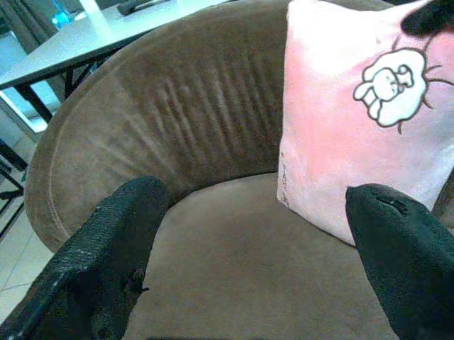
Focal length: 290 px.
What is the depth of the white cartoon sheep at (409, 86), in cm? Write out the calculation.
True span ≈ 8.5 cm
Edge pixels: (380, 56), (431, 108)
Span in pixels = √((431 - 380)² + (108 - 56)²) = 73 px
Depth = focal length × true span / span in pixels = 290 × 8.5 / 73 = 33.8 cm
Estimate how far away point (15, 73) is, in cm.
85.2
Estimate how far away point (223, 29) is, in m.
0.610
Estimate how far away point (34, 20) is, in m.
1.493
